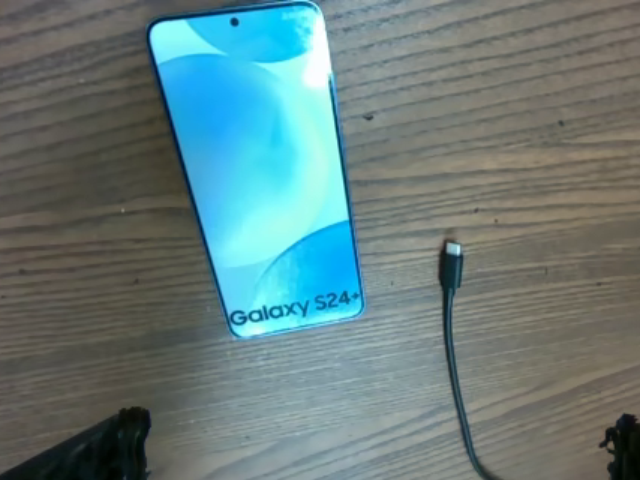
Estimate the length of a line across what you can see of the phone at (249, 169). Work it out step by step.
Real size ≈ 7.2 cm
Edges: (188, 180), (342, 155)
Apparent size = √((342 − 188)² + (180 − 155)²) = 156 px
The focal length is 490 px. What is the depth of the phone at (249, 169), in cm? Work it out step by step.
Depth = focal length × real size ÷ apparent size = 490 × 7.2 ÷ 156 = 22.6 cm
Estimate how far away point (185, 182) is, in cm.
23.2
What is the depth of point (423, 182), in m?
0.257
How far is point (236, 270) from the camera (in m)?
0.246
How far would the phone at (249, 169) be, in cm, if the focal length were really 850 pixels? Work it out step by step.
Depth = focal length × real size ÷ apparent size = 850 × 7.2 ÷ 156 = 39.2 cm
